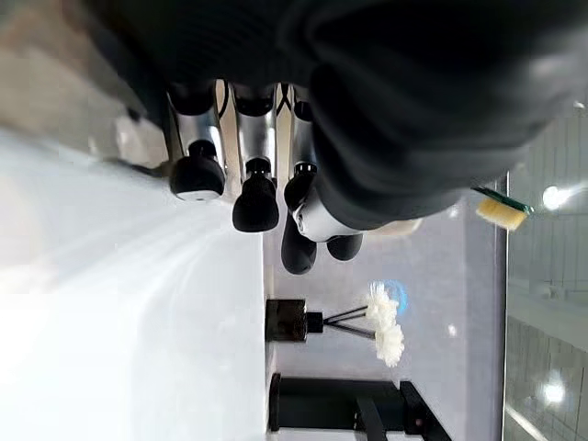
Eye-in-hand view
From where the picture was taken, the spot at column 132, row 71 is about four inches away.
From where the picture was taken, the spot at column 540, row 261 is about fifteen inches away.
From where the picture was taken, the spot at column 21, row 131 is about five inches away.
From where the picture was taken, the spot at column 536, row 229 is about fifteen inches away.
From where the picture was taken, the spot at column 97, row 114 is about five inches away.
From where the picture was taken, the spot at column 137, row 403 is about eleven inches away.
From the lens, the spot at column 106, row 130 is about six inches away.
